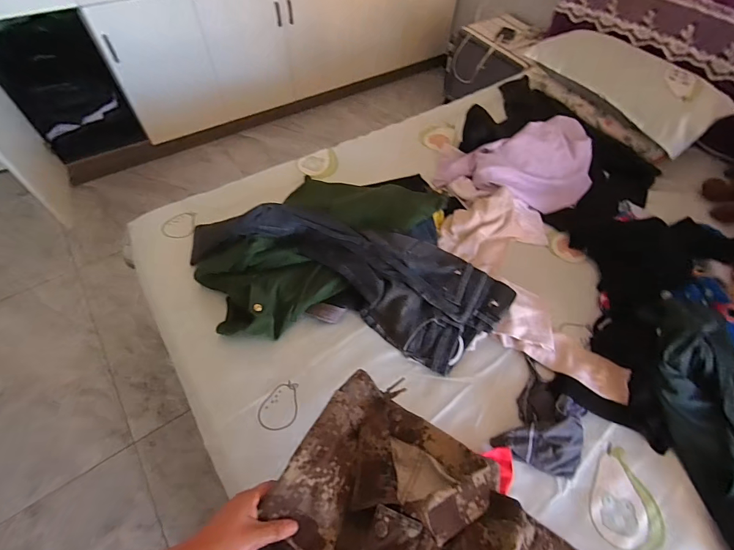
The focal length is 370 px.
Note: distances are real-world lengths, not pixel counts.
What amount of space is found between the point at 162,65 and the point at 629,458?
7.406 ft

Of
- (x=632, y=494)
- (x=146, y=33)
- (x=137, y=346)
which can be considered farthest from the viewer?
(x=146, y=33)

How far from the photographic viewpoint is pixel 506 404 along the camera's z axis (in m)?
0.847

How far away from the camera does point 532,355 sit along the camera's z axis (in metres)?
0.907

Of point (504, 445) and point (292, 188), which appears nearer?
point (504, 445)

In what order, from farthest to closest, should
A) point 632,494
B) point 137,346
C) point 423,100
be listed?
point 423,100
point 137,346
point 632,494

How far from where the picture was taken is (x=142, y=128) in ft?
6.110

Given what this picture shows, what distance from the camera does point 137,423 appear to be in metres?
1.296

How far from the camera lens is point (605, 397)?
854 mm

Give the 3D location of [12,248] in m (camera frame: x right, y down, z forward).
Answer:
(-1.538, -0.119, 1.683)

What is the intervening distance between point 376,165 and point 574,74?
0.839 metres

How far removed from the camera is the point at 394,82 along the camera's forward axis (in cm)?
260.2

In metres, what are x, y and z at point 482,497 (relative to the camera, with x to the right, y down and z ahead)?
(0.161, 0.308, 0.515)

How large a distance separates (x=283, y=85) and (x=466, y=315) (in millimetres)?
1895

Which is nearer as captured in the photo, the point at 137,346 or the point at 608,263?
the point at 608,263

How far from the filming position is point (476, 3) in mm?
2114

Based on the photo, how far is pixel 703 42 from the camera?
1233mm

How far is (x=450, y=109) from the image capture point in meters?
1.523

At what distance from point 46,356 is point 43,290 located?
1.052 feet

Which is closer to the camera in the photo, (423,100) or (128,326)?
(128,326)

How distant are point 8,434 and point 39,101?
1390mm

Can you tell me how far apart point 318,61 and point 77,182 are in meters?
1.414

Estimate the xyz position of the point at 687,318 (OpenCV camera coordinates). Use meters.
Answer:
(0.737, 0.099, 0.813)
